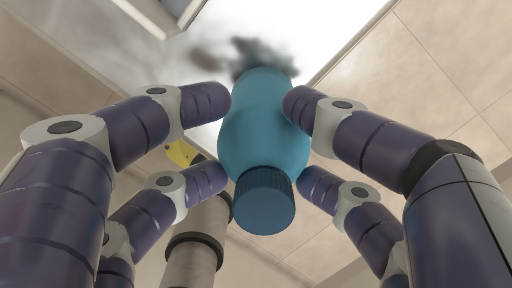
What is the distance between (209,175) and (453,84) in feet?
4.256

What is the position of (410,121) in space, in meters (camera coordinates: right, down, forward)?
(0.659, -0.096, 1.246)

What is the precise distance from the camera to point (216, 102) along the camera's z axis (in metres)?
0.172

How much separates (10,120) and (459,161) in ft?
4.829

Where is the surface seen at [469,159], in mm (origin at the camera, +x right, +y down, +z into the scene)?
(74, 5, 101)

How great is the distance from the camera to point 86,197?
8.4 cm

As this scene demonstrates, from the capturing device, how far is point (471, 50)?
1107 mm

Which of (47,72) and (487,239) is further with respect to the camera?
(47,72)

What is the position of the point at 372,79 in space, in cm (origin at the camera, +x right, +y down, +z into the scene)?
(46.5, -25.7, 116.5)

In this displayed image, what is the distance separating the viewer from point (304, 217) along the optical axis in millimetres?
1504

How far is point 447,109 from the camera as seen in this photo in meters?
1.218

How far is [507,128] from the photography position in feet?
4.108

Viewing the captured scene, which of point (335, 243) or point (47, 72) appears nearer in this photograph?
point (47, 72)

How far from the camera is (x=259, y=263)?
62.65 inches

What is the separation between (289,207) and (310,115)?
5.0 cm

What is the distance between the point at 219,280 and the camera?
131.8cm

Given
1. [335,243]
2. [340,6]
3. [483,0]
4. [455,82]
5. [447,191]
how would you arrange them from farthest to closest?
[335,243], [455,82], [483,0], [340,6], [447,191]

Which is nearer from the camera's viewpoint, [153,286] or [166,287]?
[166,287]

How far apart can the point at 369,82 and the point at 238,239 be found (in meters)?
1.029

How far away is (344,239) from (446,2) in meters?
1.164

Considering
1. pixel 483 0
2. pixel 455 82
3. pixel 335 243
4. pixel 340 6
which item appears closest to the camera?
pixel 340 6

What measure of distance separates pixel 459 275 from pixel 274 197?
9.4 cm

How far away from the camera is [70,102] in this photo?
48.66 inches
